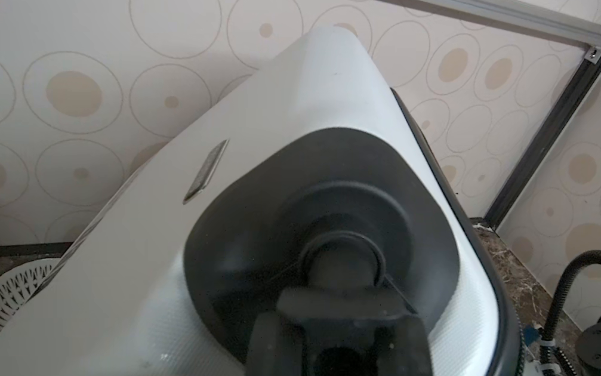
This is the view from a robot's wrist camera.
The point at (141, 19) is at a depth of fifty centimetres.
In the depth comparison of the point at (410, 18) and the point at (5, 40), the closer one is the point at (5, 40).
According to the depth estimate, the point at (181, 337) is thirteen centimetres from the camera.
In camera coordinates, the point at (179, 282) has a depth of thirteen centimetres.
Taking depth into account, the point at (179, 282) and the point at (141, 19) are forty-five centimetres apart.
